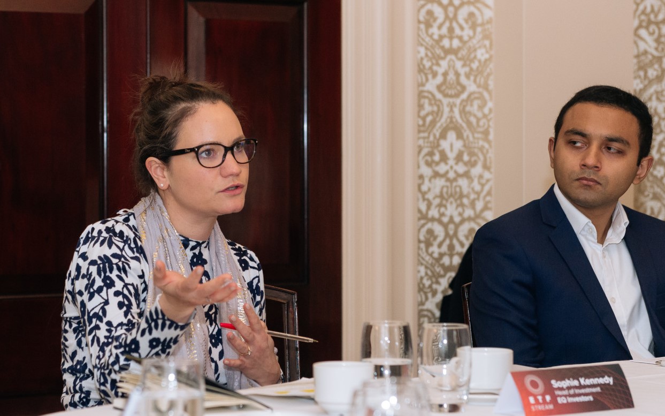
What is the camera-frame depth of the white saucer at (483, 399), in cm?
307.4
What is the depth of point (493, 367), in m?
3.092
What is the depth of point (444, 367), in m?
3.024
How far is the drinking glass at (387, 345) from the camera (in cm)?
303.9
